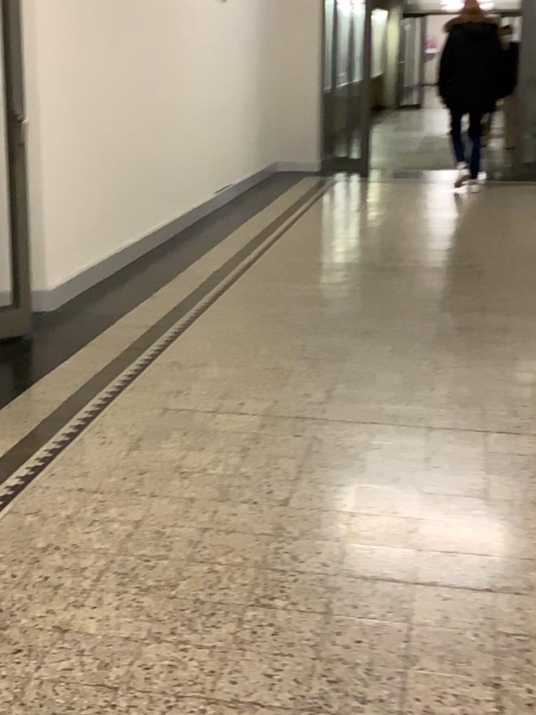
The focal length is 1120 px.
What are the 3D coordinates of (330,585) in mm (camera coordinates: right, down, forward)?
(159, 577, 2927)

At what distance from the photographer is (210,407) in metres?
4.28

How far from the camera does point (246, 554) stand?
3.10 m

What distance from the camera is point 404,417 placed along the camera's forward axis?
13.7ft

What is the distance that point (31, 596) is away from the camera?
113 inches

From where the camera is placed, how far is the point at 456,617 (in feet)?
9.11

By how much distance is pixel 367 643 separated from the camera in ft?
8.74

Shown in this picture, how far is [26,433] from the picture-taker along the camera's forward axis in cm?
396

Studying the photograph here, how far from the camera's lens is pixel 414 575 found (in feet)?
9.79

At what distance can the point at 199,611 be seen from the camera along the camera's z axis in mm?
2796
